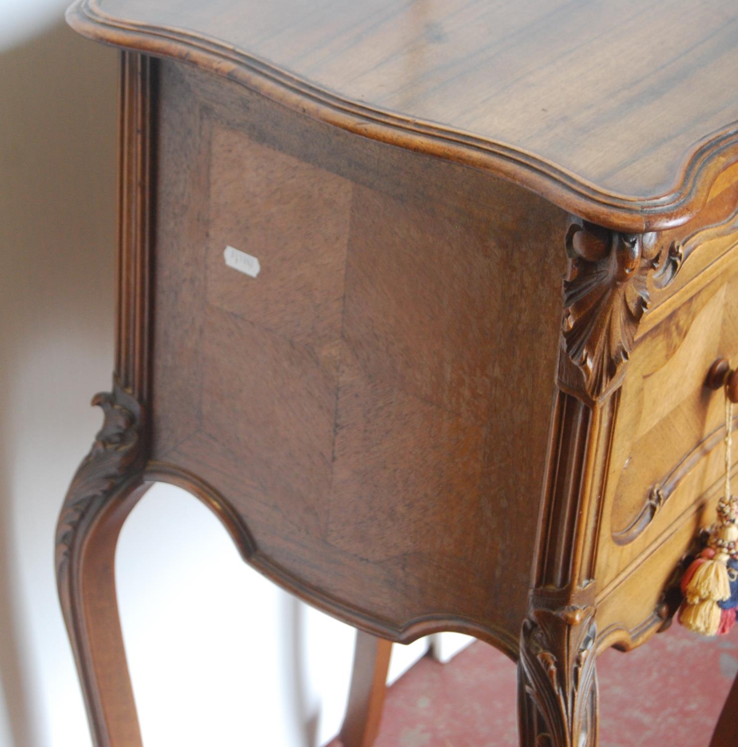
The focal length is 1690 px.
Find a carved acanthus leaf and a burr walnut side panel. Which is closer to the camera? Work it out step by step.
Carved acanthus leaf: at (98, 470), depth ≈ 105.3 cm
Burr walnut side panel: at (353, 358), depth ≈ 94.1 cm
Depths: 94.1 < 105.3
Closer: burr walnut side panel
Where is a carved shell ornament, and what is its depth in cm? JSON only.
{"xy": [605, 300], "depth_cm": 80.2}
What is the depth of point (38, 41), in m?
1.03
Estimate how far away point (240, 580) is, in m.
1.36
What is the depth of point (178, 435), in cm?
105.0
